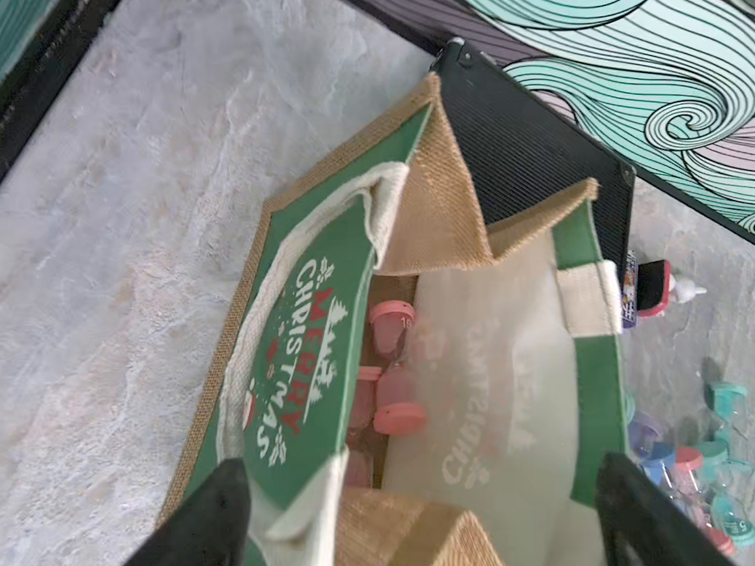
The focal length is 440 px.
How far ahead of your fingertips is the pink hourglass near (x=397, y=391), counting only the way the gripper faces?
20.7 cm.
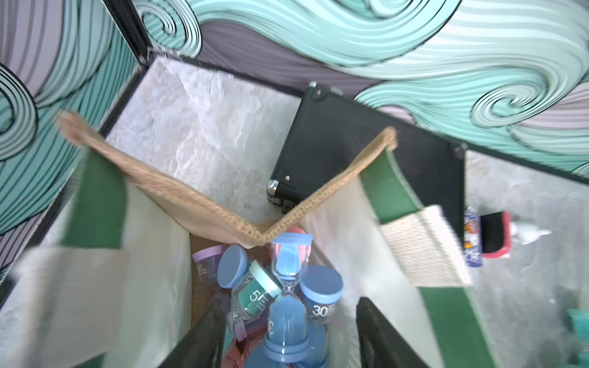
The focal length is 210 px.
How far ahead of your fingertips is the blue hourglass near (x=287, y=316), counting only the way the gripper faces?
5.2 cm.
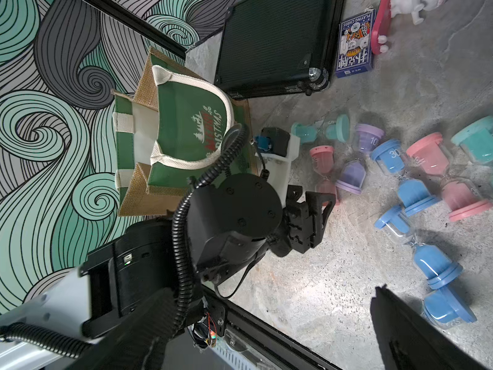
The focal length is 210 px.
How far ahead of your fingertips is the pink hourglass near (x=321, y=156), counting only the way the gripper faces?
29.0 cm.
